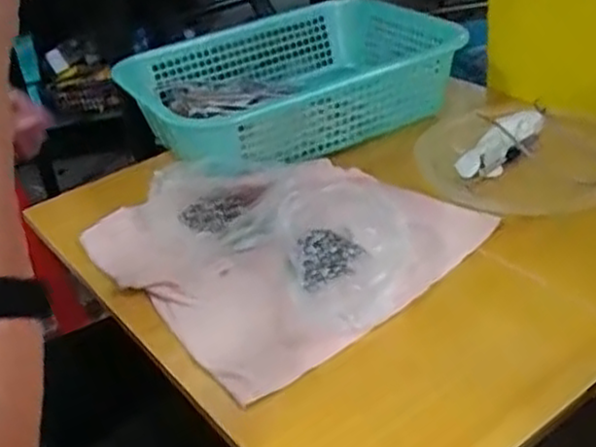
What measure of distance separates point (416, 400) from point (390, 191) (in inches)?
9.77

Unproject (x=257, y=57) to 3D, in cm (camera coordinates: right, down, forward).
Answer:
(-5.8, -23.7, 106.5)

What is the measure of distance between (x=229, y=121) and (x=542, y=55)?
415 mm

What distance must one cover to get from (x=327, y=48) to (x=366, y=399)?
68.7 centimetres

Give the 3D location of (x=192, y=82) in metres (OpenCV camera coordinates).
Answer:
(-0.145, -0.195, 1.029)

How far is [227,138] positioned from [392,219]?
211 mm

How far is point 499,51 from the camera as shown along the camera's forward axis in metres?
0.951

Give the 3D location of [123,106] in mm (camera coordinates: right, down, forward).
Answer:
(-471, -317, 2018)

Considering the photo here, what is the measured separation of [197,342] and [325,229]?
17.3 cm

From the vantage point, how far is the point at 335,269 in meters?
0.686

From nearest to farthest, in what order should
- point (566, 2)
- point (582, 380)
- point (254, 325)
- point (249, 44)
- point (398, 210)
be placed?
1. point (582, 380)
2. point (254, 325)
3. point (398, 210)
4. point (566, 2)
5. point (249, 44)

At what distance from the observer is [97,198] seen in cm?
86.0

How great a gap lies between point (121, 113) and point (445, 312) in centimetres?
158.5

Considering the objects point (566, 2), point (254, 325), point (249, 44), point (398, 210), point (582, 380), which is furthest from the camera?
point (249, 44)

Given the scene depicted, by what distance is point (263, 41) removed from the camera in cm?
105.7

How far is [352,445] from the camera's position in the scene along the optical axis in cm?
51.0

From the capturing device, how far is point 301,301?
0.623 metres

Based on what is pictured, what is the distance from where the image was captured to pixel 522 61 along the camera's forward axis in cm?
94.2

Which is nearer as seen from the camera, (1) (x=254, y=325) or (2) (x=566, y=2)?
(1) (x=254, y=325)

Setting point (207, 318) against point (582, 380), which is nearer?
point (582, 380)

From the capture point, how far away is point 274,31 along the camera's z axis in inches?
41.62

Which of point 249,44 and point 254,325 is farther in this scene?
point 249,44

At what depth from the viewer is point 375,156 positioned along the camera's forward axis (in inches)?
34.93
